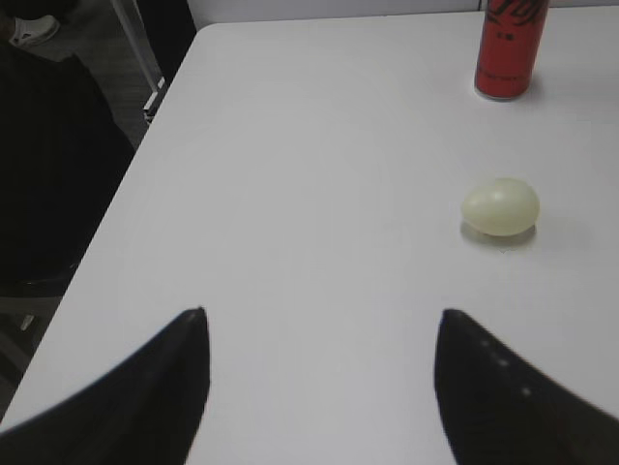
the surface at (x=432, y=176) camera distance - 0.438 metres
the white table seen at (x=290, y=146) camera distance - 0.483 metres
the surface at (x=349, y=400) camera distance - 0.322 metres
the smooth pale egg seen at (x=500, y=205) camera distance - 0.357 metres
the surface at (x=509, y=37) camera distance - 0.446 metres
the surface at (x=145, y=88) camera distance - 1.955 metres
